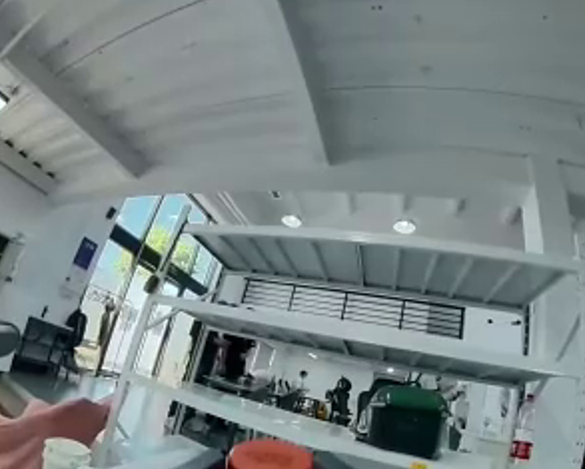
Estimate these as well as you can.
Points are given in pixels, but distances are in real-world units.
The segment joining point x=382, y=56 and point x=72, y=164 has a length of 11.8 feet.
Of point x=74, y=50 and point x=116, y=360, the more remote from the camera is point x=116, y=360.
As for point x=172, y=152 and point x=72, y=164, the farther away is point x=72, y=164.
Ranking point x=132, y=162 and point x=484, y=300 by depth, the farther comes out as point x=132, y=162.
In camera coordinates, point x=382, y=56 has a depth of 5.2 feet.
